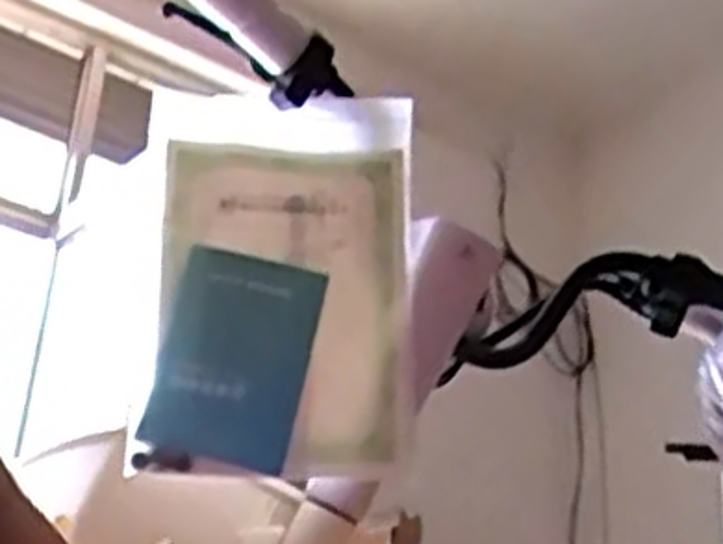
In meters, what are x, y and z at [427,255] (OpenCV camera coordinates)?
(0.057, -0.015, 1.064)

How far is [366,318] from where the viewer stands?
1.029m

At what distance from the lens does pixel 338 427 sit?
976 mm

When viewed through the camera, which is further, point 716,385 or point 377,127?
point 377,127

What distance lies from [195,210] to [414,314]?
0.684 feet

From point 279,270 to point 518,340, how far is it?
9.49 inches

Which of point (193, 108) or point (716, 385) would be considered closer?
point (716, 385)

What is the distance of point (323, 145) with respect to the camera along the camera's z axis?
1.070 meters

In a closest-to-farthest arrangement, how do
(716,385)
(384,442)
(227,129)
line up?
(716,385) → (384,442) → (227,129)

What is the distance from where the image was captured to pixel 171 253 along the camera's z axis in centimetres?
103.4

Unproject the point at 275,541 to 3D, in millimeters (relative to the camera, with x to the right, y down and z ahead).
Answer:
(-72, 224, 1027)

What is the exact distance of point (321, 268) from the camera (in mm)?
1039

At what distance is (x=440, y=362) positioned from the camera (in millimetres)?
1062

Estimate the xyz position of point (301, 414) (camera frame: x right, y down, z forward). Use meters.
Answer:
(-0.048, 0.114, 0.982)

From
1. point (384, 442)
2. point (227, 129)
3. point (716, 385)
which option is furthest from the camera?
point (227, 129)

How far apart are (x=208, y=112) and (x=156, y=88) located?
0.163 feet

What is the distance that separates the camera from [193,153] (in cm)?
105.8

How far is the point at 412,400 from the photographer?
1.020 meters

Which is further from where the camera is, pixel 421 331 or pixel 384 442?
pixel 421 331

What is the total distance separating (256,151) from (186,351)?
0.642 ft

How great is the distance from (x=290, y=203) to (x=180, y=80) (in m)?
0.145

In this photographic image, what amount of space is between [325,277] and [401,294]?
0.066m

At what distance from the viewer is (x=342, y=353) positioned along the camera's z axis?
1011 mm
